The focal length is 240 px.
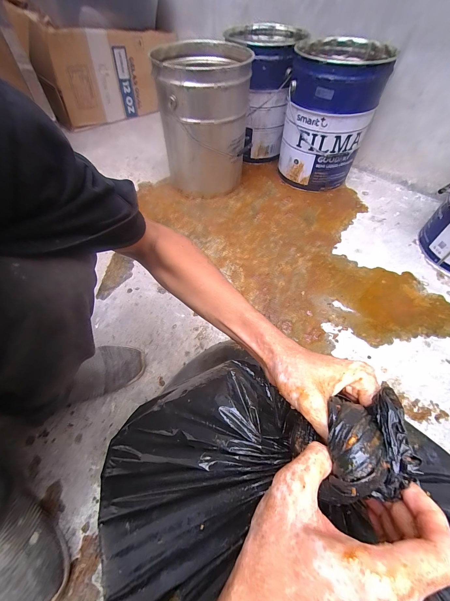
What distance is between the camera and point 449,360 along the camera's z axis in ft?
1.802

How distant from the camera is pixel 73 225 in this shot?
7.76 inches

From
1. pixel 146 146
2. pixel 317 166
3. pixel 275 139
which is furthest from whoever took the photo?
pixel 146 146

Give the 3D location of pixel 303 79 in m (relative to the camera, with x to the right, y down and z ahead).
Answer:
(0.227, -0.640, 0.706)

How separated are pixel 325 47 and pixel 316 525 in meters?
1.121

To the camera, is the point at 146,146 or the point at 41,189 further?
the point at 146,146

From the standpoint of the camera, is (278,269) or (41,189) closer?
(41,189)

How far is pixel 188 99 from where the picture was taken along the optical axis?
2.141ft

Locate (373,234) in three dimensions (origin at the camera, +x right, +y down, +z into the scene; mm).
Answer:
(476, -212, 782)

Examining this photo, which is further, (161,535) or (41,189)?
(161,535)

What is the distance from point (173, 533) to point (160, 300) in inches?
19.02

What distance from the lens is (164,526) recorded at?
0.791 feet

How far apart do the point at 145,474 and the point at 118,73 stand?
5.054 feet

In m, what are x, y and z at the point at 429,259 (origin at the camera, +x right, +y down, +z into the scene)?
(0.601, -0.121, 0.715)

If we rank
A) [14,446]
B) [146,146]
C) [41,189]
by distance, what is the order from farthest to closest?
[146,146] > [14,446] > [41,189]

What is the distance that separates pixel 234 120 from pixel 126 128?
0.746 meters

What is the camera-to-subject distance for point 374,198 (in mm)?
881

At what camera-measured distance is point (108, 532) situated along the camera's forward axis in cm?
26.9

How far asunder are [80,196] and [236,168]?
78.5 centimetres

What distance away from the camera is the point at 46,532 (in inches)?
14.41

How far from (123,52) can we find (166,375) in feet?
4.541

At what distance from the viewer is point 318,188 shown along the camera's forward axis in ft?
2.908

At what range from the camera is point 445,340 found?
57.8 centimetres
